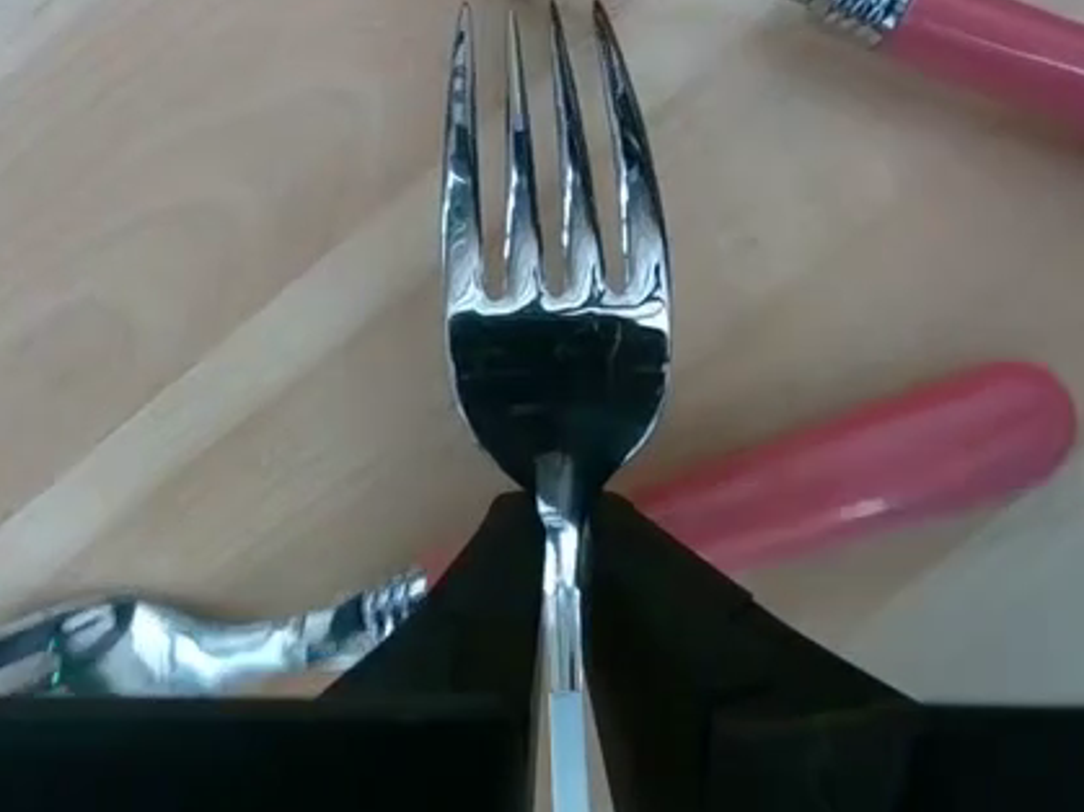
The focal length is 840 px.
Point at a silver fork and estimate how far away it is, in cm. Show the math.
Pixel: (557, 347)
Edge pixels: (466, 420), (655, 420)
Size in pixels = 655 - 466 = 189 px
Real size ≈ 2.2 cm
Distance from the camera = focal length * real size / size in pixels = 840 * 2.2 / 189 = 9.8 cm
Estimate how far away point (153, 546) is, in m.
0.124
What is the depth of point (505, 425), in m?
0.100
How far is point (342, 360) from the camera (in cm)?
12.3
